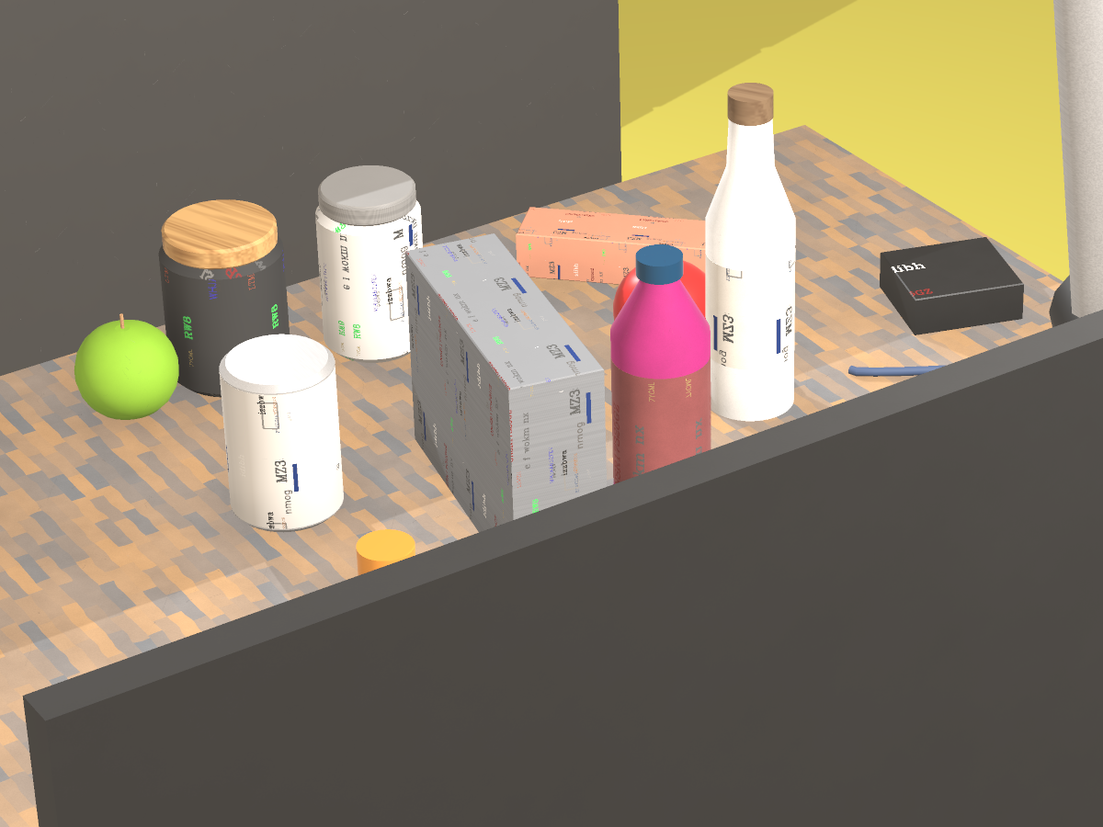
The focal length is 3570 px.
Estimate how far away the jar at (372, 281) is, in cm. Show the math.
True size ≈ 13.7 cm
Opposite edges: (364, 165), (378, 362)
Apparent size = √((378 − 364)² + (362 − 165)²) = 197 px
Depth = focal length × true size ÷ apparent size = 3570 × 13.7 ÷ 197 = 248.3 cm
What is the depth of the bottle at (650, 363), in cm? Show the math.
True size ≈ 6.2 cm
Opposite edges: (611, 364), (710, 363)
Apparent size = √((710 − 611)² + (364 − 363)²) = 99 px
Depth = focal length × true size ÷ apparent size = 3570 × 6.2 ÷ 99 = 223.6 cm
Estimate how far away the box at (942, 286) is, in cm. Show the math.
True size ≈ 9.3 cm
Opposite edges: (886, 295), (1016, 275)
Apparent size = √((1016 − 886)² + (295 − 275)²) = 132 px
Depth = focal length × true size ÷ apparent size = 3570 × 9.3 ÷ 132 = 251.5 cm
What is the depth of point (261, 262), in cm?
242.1
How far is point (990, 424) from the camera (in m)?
1.551
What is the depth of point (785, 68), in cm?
443.9
